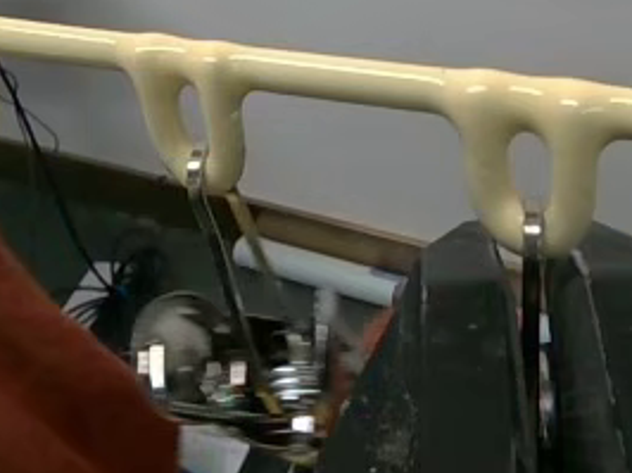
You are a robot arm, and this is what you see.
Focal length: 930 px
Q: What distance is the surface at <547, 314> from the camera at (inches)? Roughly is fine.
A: Its depth is about 3 in.
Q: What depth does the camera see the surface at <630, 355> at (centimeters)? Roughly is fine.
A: 7 cm from the camera.
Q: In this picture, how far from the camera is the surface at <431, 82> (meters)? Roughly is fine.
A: 0.09 m.
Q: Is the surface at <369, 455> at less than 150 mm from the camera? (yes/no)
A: Yes
